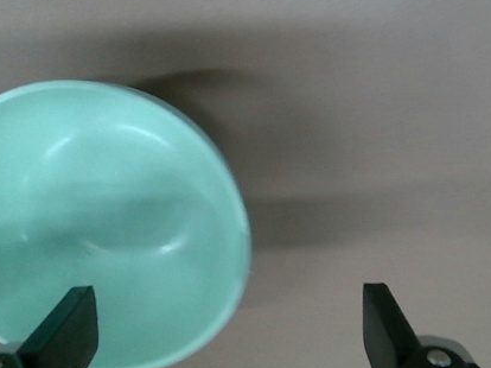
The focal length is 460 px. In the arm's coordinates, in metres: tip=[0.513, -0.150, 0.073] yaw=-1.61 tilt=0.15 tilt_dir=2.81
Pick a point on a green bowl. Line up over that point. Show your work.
Green bowl: pixel (87, 221)
Spot straight below the gripper: (238, 238)
Offset right in the picture ~ -0.083 m
Offset up in the picture ~ -0.010 m (as if seen from straight overhead; perspective puts the point's pixel above the landing spot)
Picture right, in the arm's axes = (cos(yaw), sin(yaw)) = (cos(-1.61), sin(-1.61)) = (-0.039, -0.999)
Picture up, in the arm's axes = (-sin(yaw), cos(yaw)) = (0.999, -0.039)
Move = offset right * picture right + offset up * picture up = -0.083 * (-0.039, -0.999) + (-0.010) * (0.999, -0.039) = (-0.007, 0.083) m
Goal = tip + move = (0.513, -0.150) + (-0.007, 0.083) = (0.506, -0.067) m
Length of the move = sqrt((-0.007)**2 + 0.083**2) = 0.083 m
Already lined up (within 0.02 m)? 0.083 >= 0.02, so no
